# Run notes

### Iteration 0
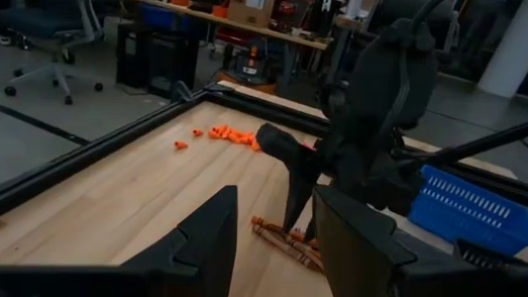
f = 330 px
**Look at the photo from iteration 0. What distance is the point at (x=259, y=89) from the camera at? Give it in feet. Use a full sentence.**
The distance between the lens and the point at (x=259, y=89) is 8.1 feet.


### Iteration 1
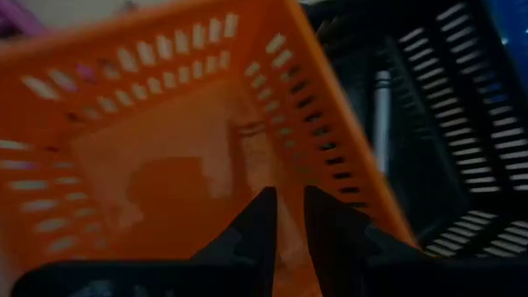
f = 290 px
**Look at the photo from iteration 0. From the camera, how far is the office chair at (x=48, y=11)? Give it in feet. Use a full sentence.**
Along the camera's viewing axis, the office chair at (x=48, y=11) is 7.8 feet out.

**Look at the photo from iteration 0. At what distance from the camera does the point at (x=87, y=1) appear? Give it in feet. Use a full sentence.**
Relative to the camera, the point at (x=87, y=1) sits at a depth of 7.5 feet.

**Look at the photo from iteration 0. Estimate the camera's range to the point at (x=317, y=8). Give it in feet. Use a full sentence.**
The point at (x=317, y=8) appears at a camera distance of 9.0 feet.

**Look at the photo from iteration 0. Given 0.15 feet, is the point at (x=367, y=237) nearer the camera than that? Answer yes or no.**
no

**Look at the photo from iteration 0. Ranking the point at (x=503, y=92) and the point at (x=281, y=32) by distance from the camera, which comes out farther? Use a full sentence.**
Comparing how far the point at (x=503, y=92) and the point at (x=281, y=32) are from the camera, the farther is the point at (x=503, y=92).

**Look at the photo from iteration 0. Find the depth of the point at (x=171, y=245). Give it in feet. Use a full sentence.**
The point at (x=171, y=245) lies at roughly 0.2 feet from the camera.

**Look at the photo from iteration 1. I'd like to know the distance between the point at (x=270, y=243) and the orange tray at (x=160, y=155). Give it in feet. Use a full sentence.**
The estimated distance from the orange tray at (x=160, y=155) to the point at (x=270, y=243) is 0.3 feet.

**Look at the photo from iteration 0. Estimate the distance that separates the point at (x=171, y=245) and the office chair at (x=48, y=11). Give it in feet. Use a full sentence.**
The office chair at (x=48, y=11) lies at a distance from the point at (x=171, y=245) of about 9.9 feet.

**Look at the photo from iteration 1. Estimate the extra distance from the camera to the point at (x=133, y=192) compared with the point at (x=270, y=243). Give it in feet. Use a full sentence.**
Relative to the camera, the point at (x=133, y=192) is deeper than the point at (x=270, y=243) by 0.2 feet.

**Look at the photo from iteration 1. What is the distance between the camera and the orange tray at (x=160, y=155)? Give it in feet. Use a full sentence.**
The orange tray at (x=160, y=155) is at a depth of 0.5 feet.

